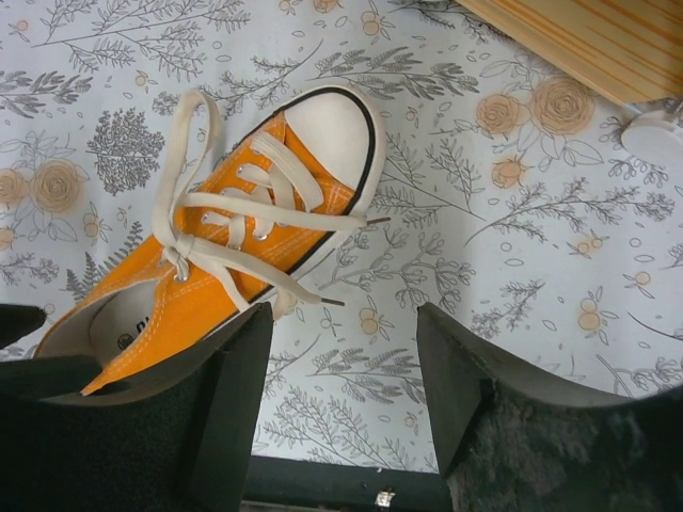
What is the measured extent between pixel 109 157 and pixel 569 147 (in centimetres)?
31.8

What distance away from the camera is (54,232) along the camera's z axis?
30.5cm

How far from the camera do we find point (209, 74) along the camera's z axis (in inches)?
11.62

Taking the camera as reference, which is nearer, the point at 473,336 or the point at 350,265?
the point at 473,336

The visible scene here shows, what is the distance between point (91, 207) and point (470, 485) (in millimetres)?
315

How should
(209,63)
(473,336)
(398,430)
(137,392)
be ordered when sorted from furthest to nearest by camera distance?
(209,63) → (398,430) → (473,336) → (137,392)

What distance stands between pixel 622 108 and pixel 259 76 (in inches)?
9.41

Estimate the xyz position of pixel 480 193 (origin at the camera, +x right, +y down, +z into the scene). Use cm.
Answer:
(8.8, -4.4, 27.2)

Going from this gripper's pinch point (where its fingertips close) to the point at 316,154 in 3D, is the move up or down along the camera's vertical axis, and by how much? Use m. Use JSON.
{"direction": "up", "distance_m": 0.080}

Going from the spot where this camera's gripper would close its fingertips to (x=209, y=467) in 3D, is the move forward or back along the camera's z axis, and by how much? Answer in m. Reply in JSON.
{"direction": "back", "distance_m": 0.066}

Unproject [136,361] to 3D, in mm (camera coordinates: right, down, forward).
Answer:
(-120, 58, 239)

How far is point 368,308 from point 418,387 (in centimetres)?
6.1

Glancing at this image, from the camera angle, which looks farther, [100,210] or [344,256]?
[100,210]

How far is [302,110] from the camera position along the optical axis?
0.244m

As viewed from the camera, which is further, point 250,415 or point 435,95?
point 435,95

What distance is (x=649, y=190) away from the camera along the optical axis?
260 millimetres

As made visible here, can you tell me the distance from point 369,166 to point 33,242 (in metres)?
0.257

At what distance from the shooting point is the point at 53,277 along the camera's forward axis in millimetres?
304

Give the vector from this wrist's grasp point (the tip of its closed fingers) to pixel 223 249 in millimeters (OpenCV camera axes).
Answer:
(-65, -25, 78)

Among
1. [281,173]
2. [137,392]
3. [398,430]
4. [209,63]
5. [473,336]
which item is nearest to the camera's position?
[137,392]

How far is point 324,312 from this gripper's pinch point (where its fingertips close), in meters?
0.133

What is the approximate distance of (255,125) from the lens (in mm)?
290

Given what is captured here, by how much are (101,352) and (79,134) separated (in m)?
0.163

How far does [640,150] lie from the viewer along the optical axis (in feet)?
0.858

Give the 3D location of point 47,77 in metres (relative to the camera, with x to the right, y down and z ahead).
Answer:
(-0.223, -0.138, 0.309)

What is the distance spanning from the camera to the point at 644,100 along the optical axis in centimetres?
24.8

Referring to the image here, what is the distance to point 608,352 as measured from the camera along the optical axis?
0.260m
